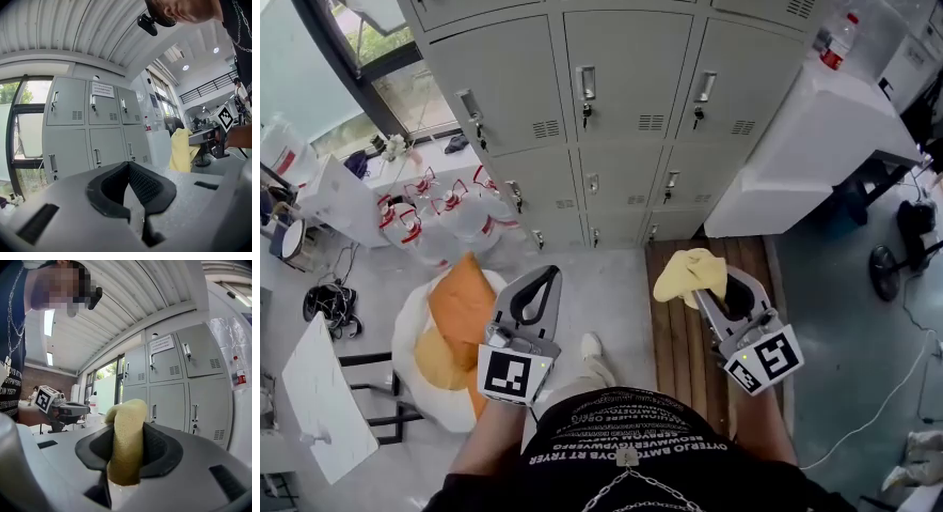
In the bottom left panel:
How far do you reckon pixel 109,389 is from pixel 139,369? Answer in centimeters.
180.8 centimeters

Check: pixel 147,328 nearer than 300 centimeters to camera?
yes

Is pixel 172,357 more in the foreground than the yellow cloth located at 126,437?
no

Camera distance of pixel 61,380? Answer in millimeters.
3844 millimeters

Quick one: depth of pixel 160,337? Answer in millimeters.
590 millimeters

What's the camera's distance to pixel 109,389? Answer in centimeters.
238.0 centimeters

